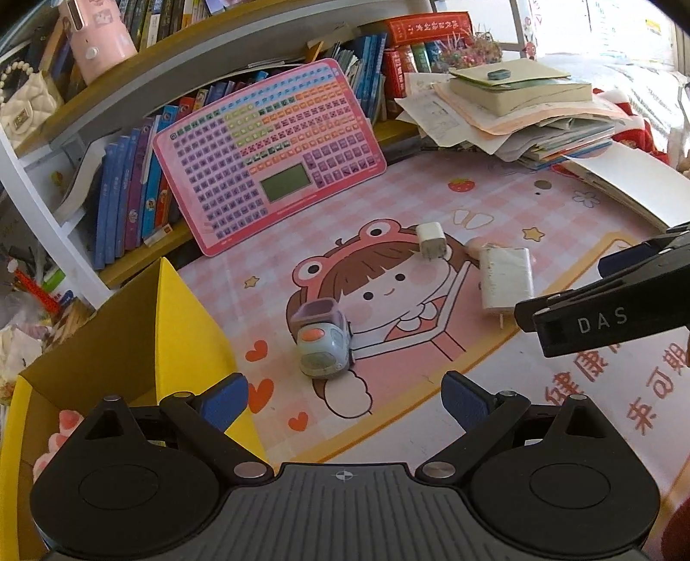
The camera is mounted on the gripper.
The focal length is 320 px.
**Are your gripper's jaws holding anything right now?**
No, they're empty.

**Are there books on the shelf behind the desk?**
Yes, there are rows of books on the shelf.

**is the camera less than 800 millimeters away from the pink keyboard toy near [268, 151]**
yes

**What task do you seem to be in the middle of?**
Possibly tidying small items into the box

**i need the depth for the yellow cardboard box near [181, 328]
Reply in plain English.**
205 millimeters from the camera.

